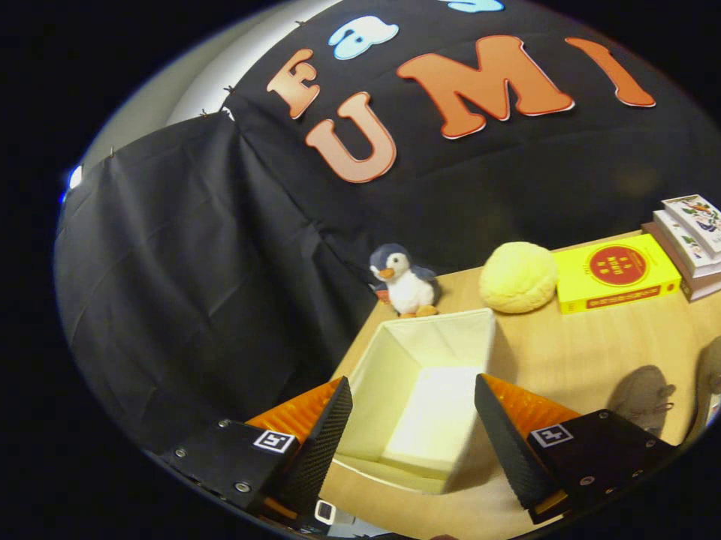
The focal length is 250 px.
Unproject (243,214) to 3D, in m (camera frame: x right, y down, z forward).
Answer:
(-0.488, -0.256, 0.909)

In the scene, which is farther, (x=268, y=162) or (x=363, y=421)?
(x=268, y=162)

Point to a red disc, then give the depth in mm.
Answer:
[616,272], 265 mm

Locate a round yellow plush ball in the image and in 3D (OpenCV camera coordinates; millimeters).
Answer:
[518, 277], at (270, 12, 362)

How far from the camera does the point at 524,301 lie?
36.6 centimetres

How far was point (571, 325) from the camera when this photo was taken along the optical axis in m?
0.302

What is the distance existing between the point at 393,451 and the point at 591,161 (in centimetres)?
82.1

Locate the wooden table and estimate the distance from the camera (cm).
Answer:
(599,353), 21.7 cm

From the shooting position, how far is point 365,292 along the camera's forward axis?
1138mm

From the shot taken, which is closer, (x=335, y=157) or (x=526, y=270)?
(x=526, y=270)

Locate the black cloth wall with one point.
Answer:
(186, 284)

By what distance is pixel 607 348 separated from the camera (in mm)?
213

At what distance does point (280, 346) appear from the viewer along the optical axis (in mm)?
869

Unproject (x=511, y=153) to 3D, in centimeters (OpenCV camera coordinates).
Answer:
(34.3, -33.6, 45.0)

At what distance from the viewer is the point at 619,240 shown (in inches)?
11.90

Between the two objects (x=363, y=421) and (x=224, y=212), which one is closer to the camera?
(x=363, y=421)

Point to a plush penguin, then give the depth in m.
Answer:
(404, 281), 0.595 m

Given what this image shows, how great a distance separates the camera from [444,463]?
0.233 metres

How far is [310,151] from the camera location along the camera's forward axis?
0.795 m

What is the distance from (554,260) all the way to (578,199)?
0.845ft

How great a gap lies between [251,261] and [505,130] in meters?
0.938

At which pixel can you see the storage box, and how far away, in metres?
(418, 389), 0.392 metres

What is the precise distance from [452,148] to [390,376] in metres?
0.613
